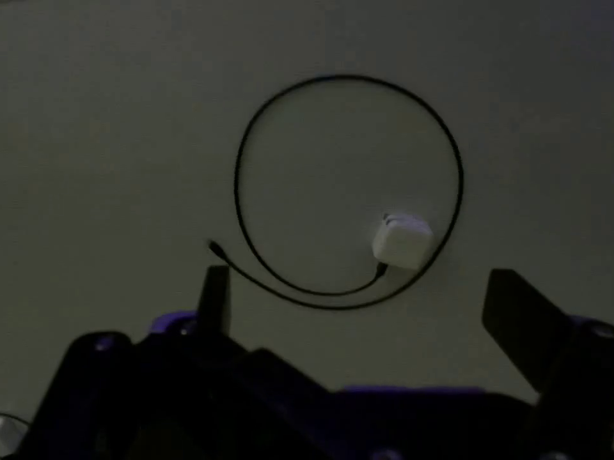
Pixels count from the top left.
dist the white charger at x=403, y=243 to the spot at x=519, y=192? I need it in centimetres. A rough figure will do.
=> About 12 cm apart.
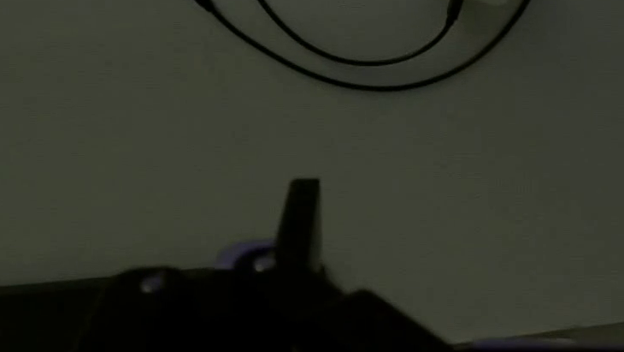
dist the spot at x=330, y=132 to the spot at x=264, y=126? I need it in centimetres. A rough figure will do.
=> About 5 cm apart.
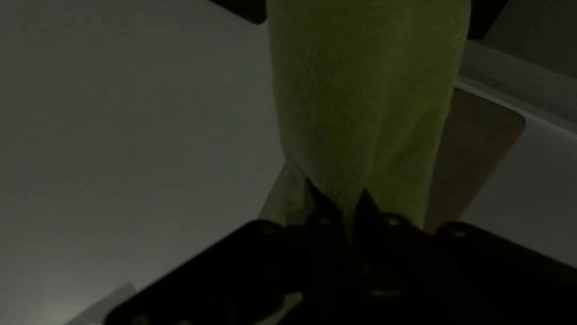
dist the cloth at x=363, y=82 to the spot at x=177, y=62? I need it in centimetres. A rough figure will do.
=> About 23 cm apart.
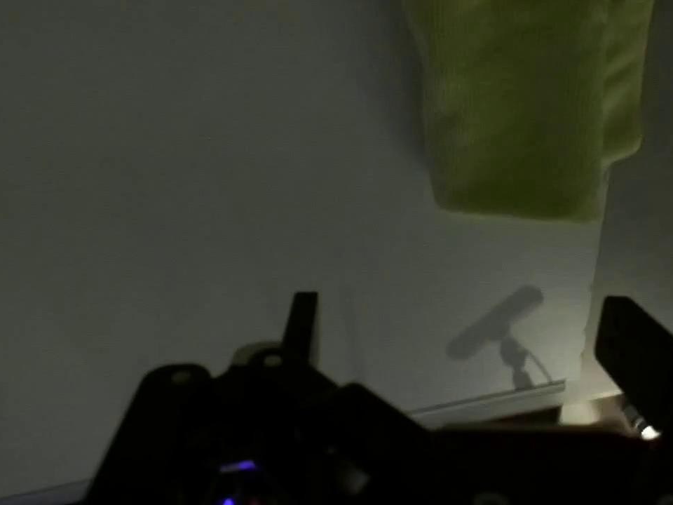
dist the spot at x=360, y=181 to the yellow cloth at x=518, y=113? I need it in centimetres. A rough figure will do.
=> About 9 cm apart.
